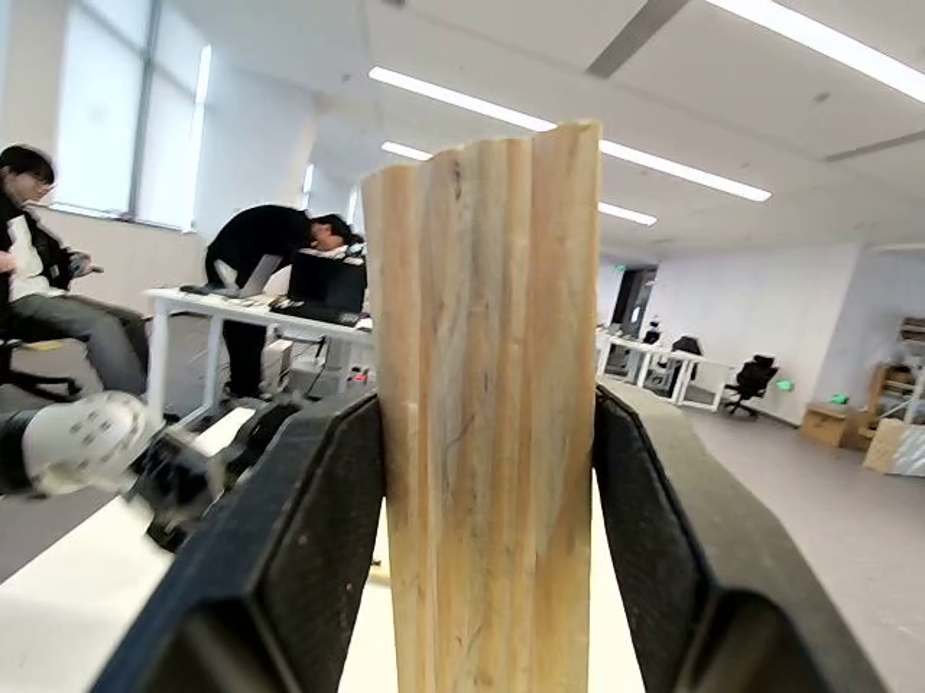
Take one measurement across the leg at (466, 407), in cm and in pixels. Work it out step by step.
True size: about 4.1 cm
Opposite edges: (385, 407), (593, 407)
Size in pixels = 593 - 385 = 208 px
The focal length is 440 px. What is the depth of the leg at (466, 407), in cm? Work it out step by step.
Distance = focal length * true size / size in pixels = 440 * 4.1 / 208 = 8.7 cm
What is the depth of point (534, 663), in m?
0.089
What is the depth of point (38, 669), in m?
0.277
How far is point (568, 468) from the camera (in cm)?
8.2
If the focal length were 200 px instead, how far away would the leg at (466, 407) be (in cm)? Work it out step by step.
Distance = focal length * true size / size in pixels = 200 * 4.1 / 208 = 3.9 cm
